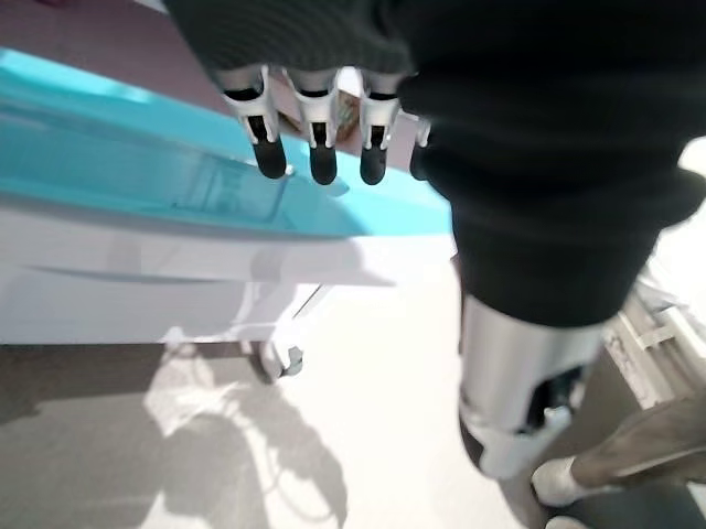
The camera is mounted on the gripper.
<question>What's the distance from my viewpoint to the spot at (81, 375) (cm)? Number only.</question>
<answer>55.1</answer>
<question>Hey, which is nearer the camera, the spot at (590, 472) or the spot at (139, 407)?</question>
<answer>spot at (139, 407)</answer>
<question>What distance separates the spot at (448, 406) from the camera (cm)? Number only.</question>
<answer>91.0</answer>
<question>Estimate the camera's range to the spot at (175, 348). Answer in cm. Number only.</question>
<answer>64.1</answer>
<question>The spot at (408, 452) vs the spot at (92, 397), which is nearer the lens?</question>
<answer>spot at (92, 397)</answer>
